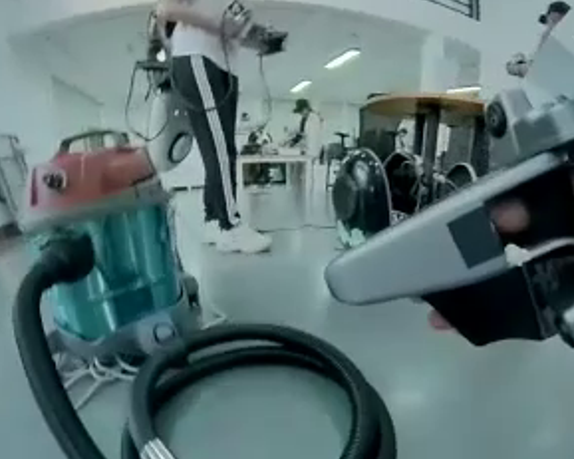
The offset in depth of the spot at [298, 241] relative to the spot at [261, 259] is 0.29 metres.
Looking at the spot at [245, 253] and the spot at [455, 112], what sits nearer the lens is the spot at [245, 253].
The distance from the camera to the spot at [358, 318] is 0.78 metres.
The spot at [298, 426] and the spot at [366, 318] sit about 0.42 metres from each other.
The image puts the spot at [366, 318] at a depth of 0.78 metres.
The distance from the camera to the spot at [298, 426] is 0.42 metres.
